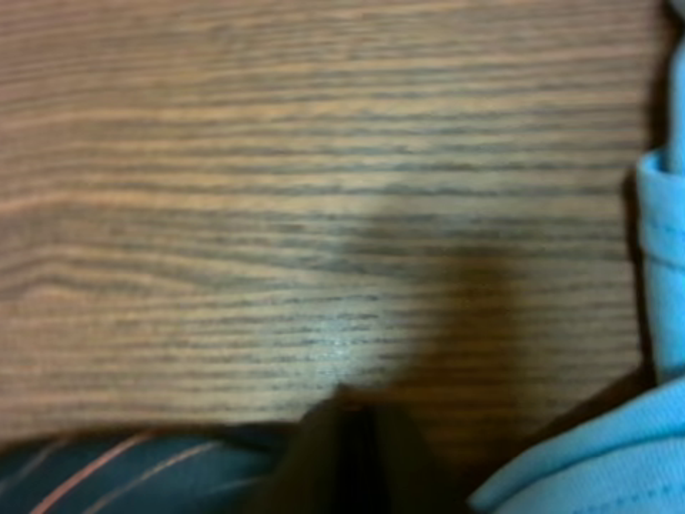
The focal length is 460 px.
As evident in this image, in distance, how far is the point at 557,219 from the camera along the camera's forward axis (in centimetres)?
9.6

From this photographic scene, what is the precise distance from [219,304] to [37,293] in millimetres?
47

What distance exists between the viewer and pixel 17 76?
4.70 inches

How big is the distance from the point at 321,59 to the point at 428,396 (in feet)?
0.259

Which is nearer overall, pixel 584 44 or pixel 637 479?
pixel 637 479

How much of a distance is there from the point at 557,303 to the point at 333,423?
5.2 cm

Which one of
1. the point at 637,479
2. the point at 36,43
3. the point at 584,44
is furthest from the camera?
the point at 36,43

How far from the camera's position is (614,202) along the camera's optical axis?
0.094 m

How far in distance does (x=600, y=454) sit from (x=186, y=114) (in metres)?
0.112

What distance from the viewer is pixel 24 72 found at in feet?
0.391

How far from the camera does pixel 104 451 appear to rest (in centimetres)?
10.6

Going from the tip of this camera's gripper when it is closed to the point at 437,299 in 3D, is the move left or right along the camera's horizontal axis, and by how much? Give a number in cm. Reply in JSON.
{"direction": "right", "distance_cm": 1.7}

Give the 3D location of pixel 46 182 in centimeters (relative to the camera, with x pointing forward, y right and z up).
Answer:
(11.6, -7.3, 1.9)

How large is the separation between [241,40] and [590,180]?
0.085 m

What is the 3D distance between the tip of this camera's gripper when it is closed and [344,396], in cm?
0.8

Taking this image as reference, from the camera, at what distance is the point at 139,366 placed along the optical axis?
109 millimetres

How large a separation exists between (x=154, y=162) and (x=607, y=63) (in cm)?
10.4

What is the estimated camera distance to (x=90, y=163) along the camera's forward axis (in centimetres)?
11.4

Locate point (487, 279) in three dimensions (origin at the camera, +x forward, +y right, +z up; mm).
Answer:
(98, 31, -5)

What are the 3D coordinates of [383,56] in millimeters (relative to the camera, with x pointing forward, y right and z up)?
(104, 9, 45)

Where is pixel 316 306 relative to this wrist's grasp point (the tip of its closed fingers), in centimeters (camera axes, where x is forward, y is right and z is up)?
(0.8, -0.9, 2.4)

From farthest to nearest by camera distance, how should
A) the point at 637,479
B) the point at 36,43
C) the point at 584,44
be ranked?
the point at 36,43, the point at 584,44, the point at 637,479

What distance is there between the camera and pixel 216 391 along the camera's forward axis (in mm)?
106

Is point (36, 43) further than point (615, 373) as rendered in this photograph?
Yes

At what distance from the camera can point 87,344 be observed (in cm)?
11.2

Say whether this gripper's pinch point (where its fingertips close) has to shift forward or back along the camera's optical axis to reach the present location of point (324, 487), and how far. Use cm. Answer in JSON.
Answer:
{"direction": "back", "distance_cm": 2.8}
